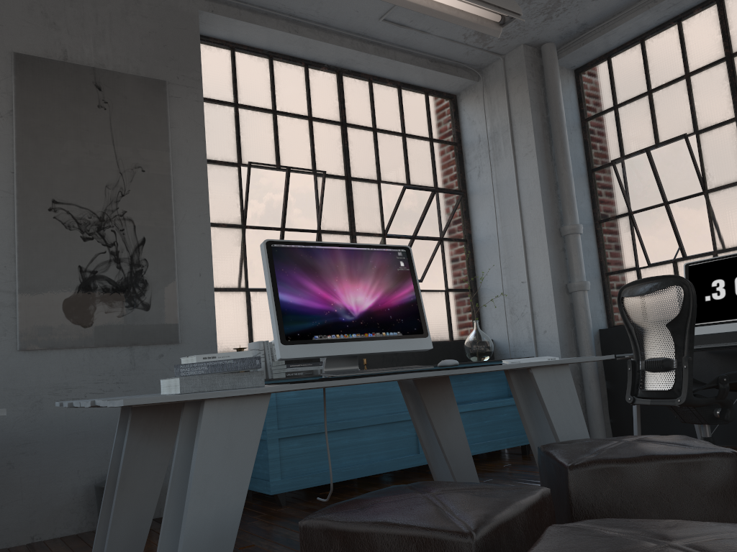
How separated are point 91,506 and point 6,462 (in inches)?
19.0

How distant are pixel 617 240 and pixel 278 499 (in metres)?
3.44

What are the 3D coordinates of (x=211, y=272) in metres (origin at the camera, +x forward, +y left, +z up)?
(3.98, 0.98, 0.14)

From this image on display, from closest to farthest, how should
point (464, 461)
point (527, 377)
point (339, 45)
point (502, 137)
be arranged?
point (527, 377) < point (464, 461) < point (339, 45) < point (502, 137)

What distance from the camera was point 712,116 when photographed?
15.2ft

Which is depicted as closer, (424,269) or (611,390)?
(611,390)

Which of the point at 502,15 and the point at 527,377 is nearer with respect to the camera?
the point at 527,377

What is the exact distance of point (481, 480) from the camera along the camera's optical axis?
387 centimetres

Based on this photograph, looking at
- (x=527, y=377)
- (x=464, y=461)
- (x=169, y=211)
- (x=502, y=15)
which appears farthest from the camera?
(x=169, y=211)

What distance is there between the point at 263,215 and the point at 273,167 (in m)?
0.35

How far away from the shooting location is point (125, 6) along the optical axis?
3926mm

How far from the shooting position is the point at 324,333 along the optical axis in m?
2.47

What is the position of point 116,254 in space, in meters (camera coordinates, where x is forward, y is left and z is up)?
(3.66, 1.44, 0.22)

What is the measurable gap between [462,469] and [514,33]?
11.5ft

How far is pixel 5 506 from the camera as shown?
3.19 m

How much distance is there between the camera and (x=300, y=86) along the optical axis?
4952 millimetres

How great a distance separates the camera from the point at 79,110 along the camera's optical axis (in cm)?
366

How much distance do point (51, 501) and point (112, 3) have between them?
2901mm

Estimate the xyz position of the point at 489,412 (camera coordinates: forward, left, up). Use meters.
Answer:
(4.55, -0.86, -0.85)

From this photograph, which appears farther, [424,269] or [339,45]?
[424,269]

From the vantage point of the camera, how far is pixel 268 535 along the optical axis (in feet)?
9.71

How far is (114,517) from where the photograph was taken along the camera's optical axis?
233 cm

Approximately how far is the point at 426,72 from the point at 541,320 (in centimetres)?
228
